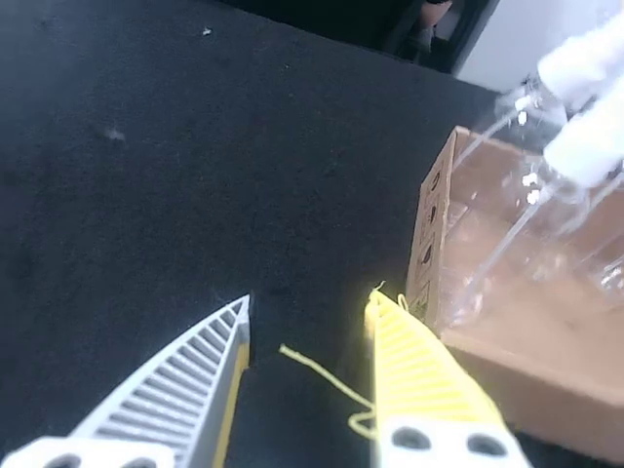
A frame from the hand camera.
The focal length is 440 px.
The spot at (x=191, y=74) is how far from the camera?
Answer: about 327 millimeters
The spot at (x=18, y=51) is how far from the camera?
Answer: about 303 millimeters
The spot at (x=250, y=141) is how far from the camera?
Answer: about 295 millimeters
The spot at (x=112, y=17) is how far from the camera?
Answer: about 351 millimeters
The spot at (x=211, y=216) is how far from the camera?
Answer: about 250 millimeters
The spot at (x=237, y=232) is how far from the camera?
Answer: about 247 millimeters
